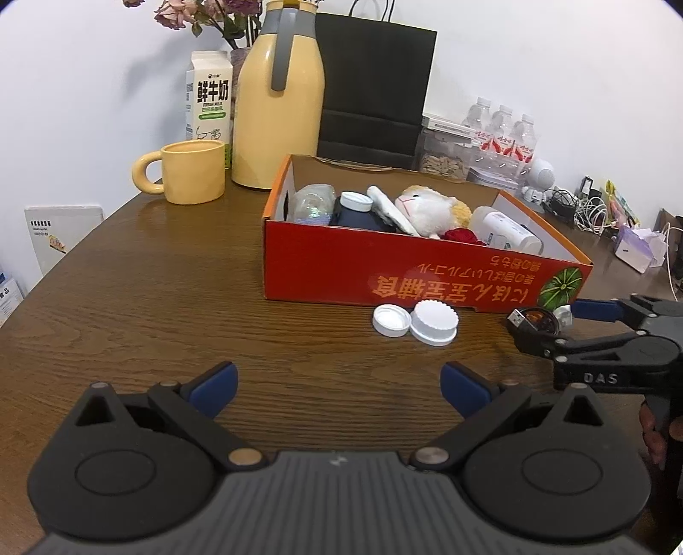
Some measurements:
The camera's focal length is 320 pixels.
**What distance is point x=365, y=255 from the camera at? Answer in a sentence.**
It's 23.2 cm away.

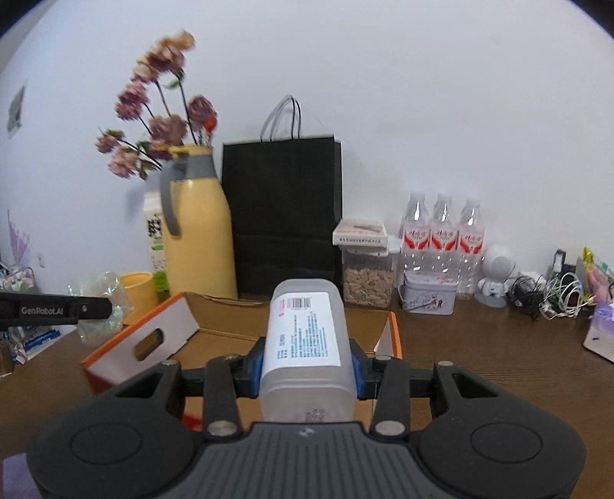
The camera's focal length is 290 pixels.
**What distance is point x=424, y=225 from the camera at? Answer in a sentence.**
It's 56.5 cm away.

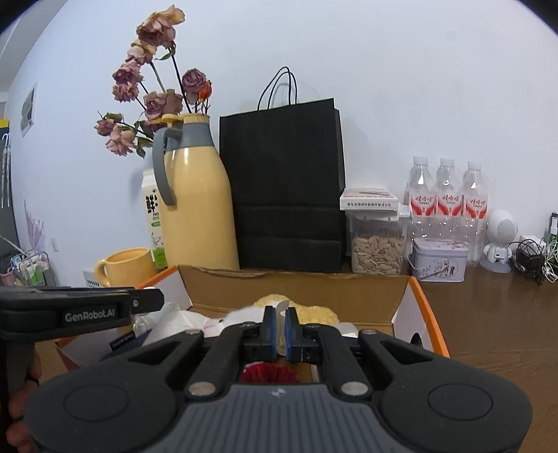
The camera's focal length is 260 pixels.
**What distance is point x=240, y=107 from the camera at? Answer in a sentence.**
It's 56.8 cm away.

